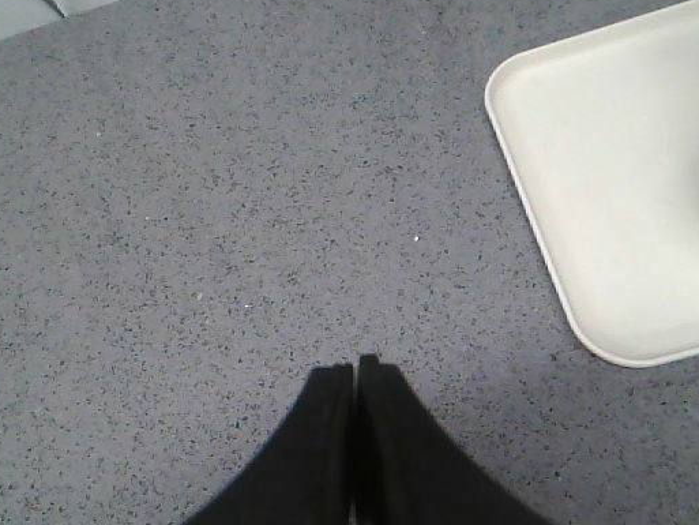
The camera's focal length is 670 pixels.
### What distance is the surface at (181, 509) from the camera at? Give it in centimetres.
It's about 37.5cm away.

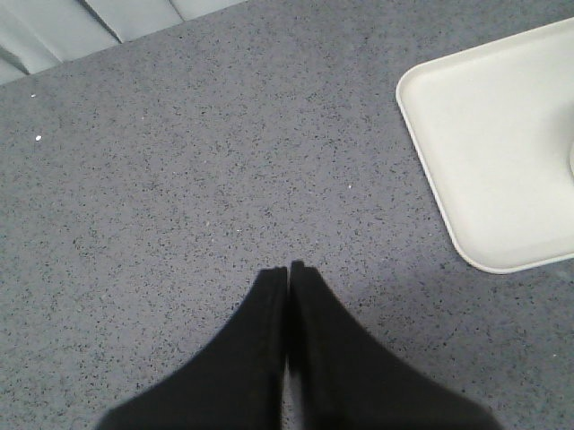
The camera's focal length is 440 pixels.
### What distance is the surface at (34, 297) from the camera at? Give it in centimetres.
It's about 44.5cm away.

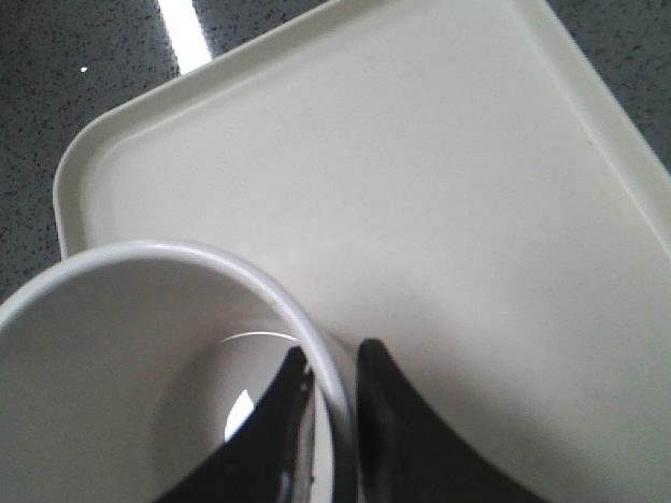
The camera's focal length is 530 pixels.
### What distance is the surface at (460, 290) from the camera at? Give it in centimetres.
It's about 19.1cm away.

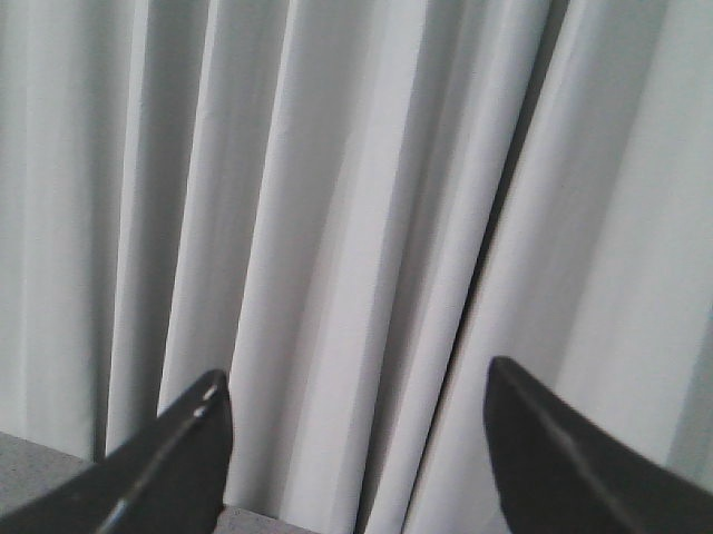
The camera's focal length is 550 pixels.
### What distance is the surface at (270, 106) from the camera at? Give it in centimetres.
It's about 62.3cm away.

